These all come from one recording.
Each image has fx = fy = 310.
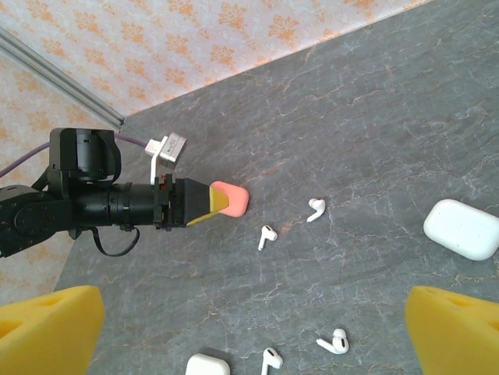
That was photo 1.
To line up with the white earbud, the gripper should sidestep right.
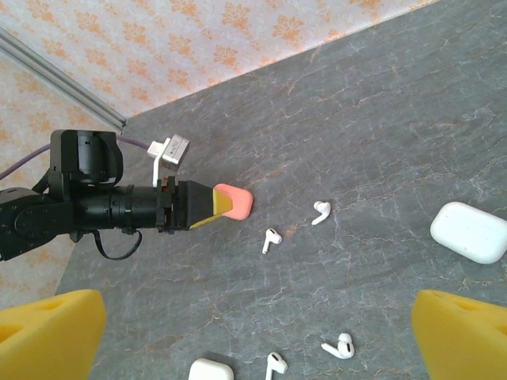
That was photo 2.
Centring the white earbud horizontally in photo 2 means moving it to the left.
